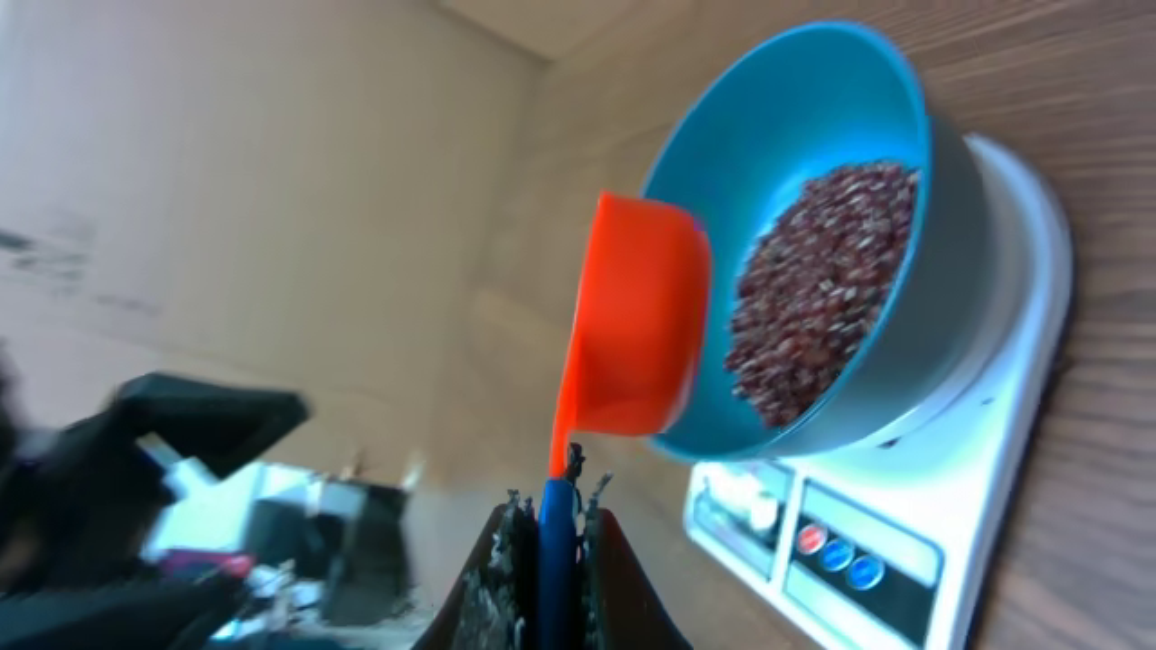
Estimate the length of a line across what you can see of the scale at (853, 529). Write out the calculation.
Physical span ≈ 18.2 cm
Edge pixels: (782, 612), (1072, 263)
Span in the image = sqrt((1072 - 782)^2 + (612 - 263)^2) = 454 px
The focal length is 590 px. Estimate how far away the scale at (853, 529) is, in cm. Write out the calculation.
Depth = focal length * physical span / span in the image = 590 * 18.2 / 454 = 23.7 cm
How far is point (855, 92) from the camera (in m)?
0.23
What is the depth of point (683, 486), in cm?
37.3
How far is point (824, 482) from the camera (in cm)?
25.4
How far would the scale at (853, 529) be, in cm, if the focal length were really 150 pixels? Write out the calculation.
Depth = focal length * physical span / span in the image = 150 * 18.2 / 454 = 6.0 cm
